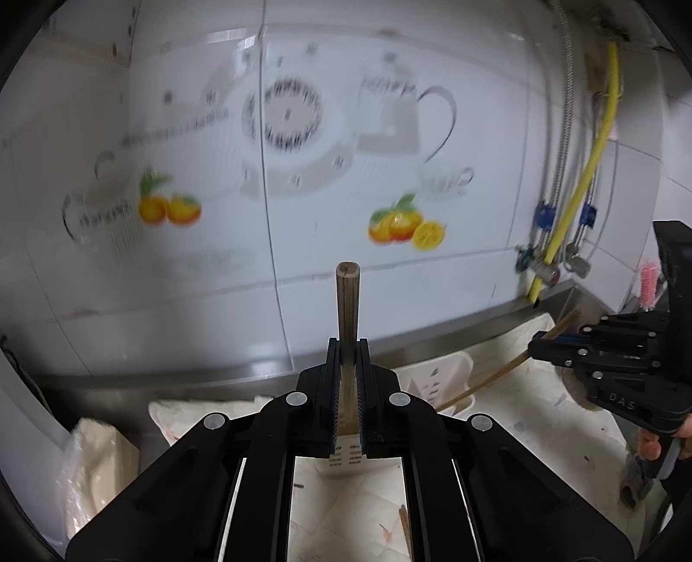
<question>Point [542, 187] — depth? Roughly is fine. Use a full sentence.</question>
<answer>From where the picture was taken, point [542, 187] is about 32 cm away.</answer>
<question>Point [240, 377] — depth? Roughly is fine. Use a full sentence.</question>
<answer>From where the picture was taken, point [240, 377] is about 29 cm away.</answer>
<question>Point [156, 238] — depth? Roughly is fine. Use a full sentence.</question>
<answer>From where the picture was taken, point [156, 238] is about 20 cm away.</answer>
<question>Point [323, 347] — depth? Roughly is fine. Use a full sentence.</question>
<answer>From where the picture was taken, point [323, 347] is about 33 cm away.</answer>
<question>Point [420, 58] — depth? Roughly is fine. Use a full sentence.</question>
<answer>From where the picture was taken, point [420, 58] is about 19 cm away.</answer>
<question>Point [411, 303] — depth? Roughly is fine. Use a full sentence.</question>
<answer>From where the picture was taken, point [411, 303] is about 34 cm away.</answer>
